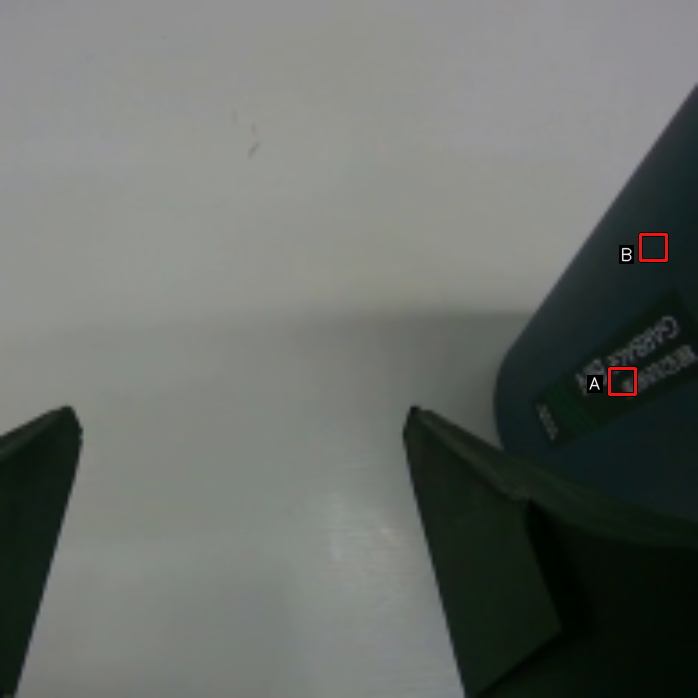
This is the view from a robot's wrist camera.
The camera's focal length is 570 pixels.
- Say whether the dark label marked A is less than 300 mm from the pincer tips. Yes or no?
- yes
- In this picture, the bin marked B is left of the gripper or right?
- right
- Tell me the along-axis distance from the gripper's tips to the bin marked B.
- 58 mm
